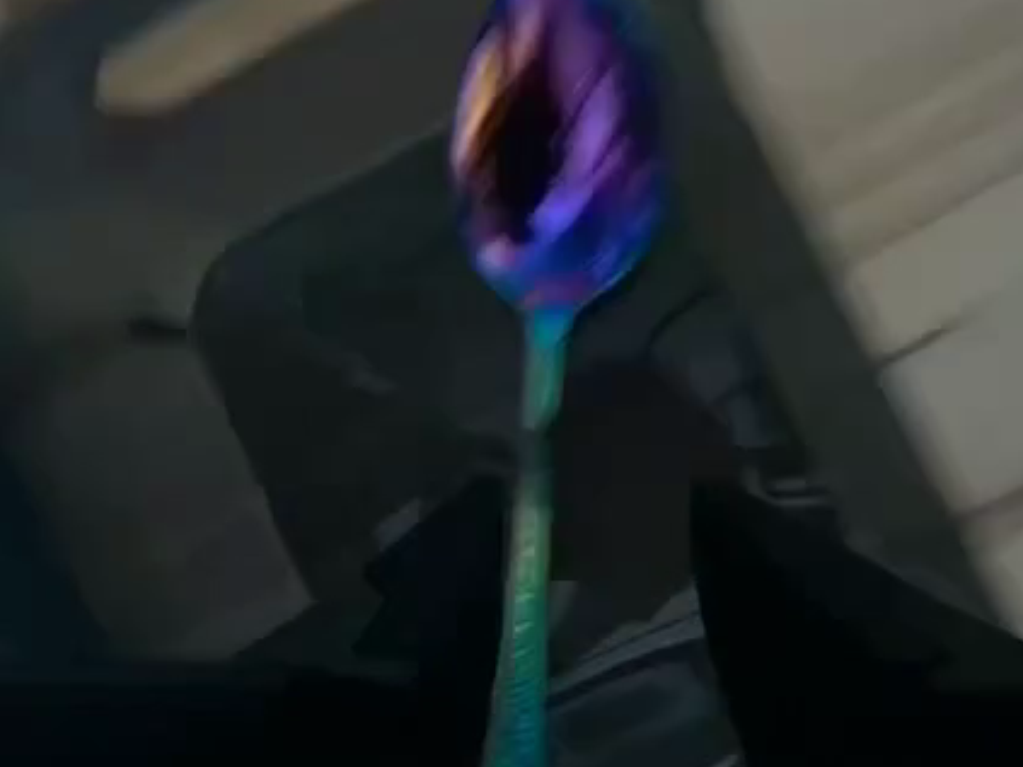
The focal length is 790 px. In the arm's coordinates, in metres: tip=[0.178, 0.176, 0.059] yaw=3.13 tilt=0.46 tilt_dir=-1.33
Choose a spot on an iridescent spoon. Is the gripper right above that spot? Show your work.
Iridescent spoon: at (557, 122)
Going straight down, the gripper lands at: (623, 497)
Gap right in the image ≈ -0.011 m
Gap up in the image ≈ 0.071 m
Image right, in the arm's axes = (cos(yaw), sin(yaw)) = (cos(3.13), sin(3.13)) = (-1.000, 0.012)
Image up, in the arm's axes = (-sin(yaw), cos(yaw)) = (-0.012, -1.000)
Move = gap right × image right + gap up × image up = -0.011 × (-1.000, 0.012) + 0.071 × (-0.012, -1.000) = (0.010, -0.071) m
New position = tip + move = (0.178, 0.176) + (0.010, -0.071) = (0.188, 0.105) m
Length of the move = √(0.010² + (-0.071)²) = 0.072 m
Lined up (within 0.02 m)? 0.072 ≥ 0.02, so no
